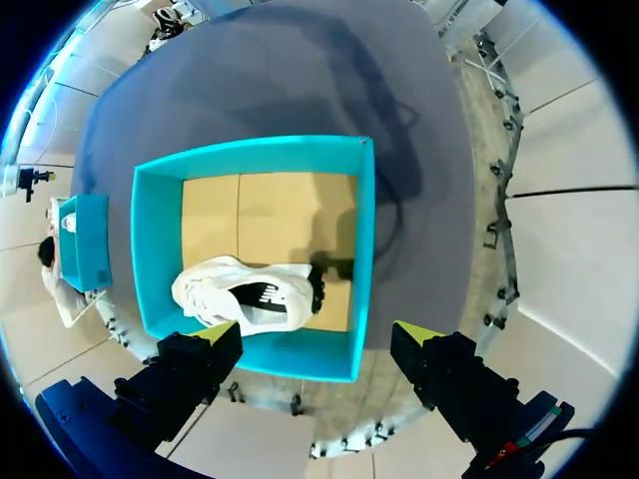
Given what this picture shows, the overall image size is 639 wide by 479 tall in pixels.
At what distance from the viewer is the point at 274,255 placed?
36.7 cm

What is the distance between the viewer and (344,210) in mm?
346

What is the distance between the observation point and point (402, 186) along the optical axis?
334 millimetres

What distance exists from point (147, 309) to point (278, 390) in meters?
1.424

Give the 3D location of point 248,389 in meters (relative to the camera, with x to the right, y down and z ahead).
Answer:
(-0.559, 1.168, 1.335)

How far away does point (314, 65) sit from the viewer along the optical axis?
324 millimetres

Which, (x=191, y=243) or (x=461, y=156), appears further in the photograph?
(x=191, y=243)

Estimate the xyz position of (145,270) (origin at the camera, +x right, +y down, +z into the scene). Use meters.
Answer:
(-0.305, 0.047, 0.279)

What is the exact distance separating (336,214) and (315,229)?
4.5 centimetres

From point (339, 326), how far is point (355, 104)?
41.5 cm

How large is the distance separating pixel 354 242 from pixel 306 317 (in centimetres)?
15.0

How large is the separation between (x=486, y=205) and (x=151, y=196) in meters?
1.508

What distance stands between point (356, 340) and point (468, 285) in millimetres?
277

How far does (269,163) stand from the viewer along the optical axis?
11.62 inches

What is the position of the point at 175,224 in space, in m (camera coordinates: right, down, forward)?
(-0.293, -0.042, 0.362)

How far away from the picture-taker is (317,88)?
1.085 feet

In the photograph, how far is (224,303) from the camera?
267mm

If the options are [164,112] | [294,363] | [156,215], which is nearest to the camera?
[294,363]

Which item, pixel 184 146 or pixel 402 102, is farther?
pixel 184 146

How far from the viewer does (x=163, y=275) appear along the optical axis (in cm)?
32.8

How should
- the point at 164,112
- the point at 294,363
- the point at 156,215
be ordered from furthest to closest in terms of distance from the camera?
1. the point at 164,112
2. the point at 156,215
3. the point at 294,363

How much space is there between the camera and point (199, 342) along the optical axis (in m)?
0.072

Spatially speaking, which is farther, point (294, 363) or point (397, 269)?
point (397, 269)
